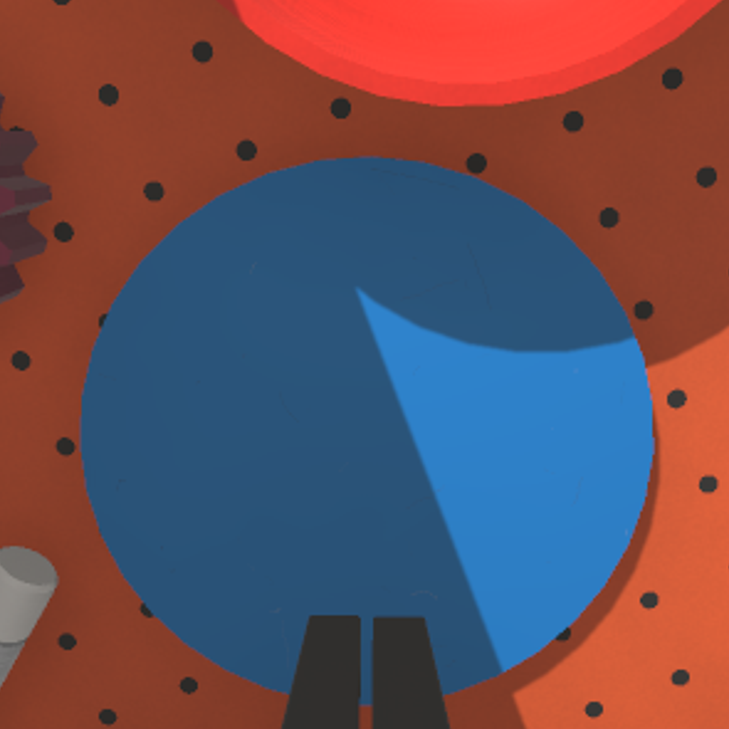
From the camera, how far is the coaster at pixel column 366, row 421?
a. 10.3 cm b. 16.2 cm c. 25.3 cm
b. 16.2 cm
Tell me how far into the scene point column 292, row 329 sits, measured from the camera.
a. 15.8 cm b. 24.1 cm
a. 15.8 cm
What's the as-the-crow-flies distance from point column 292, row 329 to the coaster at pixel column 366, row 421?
2.0 cm.
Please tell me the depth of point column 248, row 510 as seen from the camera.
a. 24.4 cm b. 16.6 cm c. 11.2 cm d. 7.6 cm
b. 16.6 cm
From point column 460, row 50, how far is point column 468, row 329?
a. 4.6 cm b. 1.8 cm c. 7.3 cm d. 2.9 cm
a. 4.6 cm
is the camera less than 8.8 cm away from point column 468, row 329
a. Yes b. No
b. No
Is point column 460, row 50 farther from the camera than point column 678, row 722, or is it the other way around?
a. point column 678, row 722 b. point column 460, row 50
a. point column 678, row 722
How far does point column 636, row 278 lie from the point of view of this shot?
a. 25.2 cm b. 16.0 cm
b. 16.0 cm
